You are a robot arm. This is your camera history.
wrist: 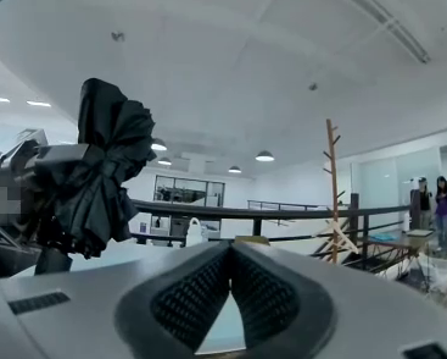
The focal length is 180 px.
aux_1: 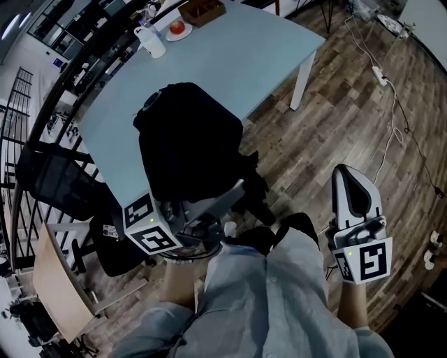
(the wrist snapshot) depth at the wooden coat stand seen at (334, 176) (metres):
1.21
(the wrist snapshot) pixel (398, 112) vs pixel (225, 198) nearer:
pixel (398, 112)
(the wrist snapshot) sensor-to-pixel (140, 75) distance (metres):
3.61
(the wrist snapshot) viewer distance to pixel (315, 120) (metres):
4.61
